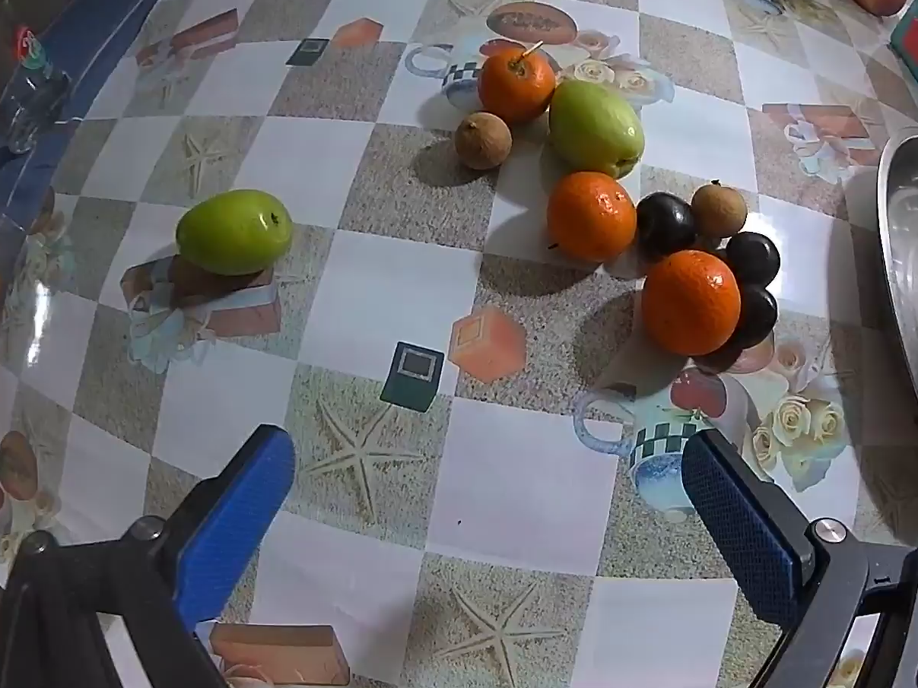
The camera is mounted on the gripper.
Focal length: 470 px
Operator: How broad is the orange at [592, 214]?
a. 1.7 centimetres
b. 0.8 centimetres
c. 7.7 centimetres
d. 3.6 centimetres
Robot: d.
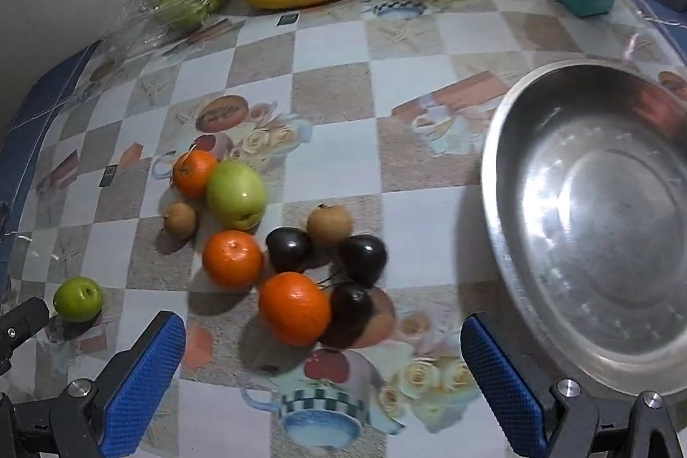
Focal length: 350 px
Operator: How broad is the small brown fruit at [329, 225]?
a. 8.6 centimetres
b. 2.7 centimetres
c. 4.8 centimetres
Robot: b.
